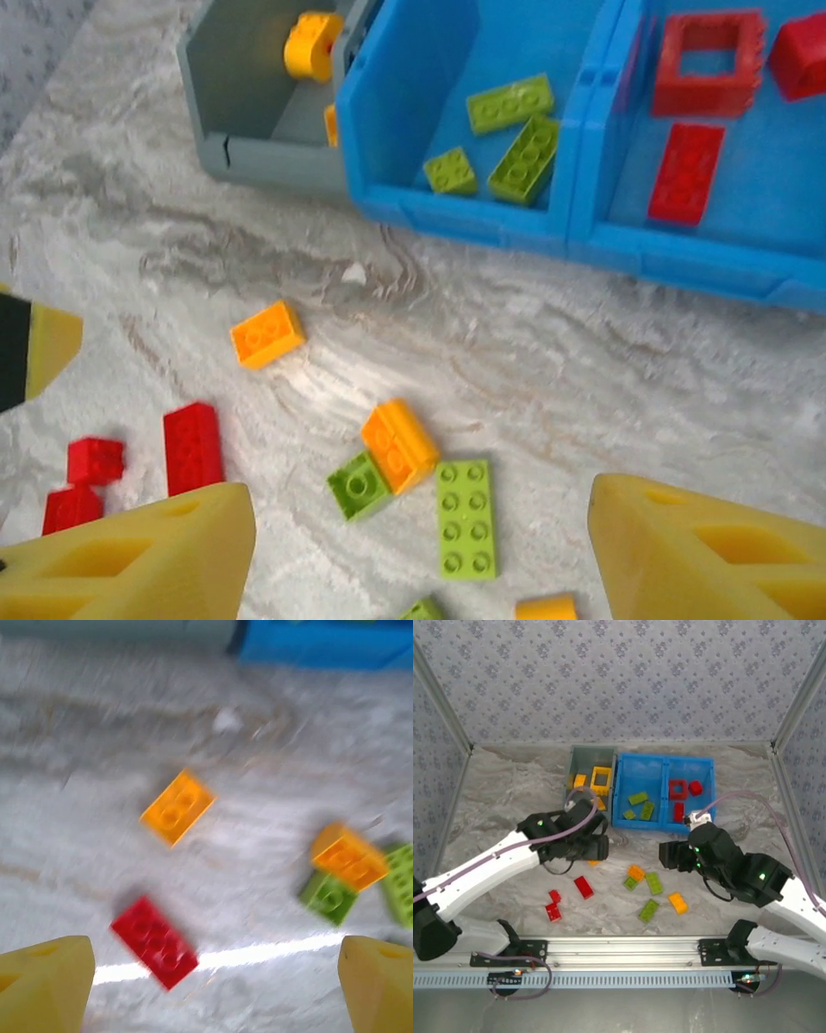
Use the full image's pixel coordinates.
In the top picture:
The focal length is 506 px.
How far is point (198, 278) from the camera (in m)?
0.441
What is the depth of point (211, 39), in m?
0.384
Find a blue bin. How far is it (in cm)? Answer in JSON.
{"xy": [490, 227], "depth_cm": 31.7}
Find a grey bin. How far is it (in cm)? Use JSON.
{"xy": [239, 90], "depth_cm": 42.2}
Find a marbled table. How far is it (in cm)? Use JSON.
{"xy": [580, 348], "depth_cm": 32.3}
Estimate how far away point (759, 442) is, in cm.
27.6
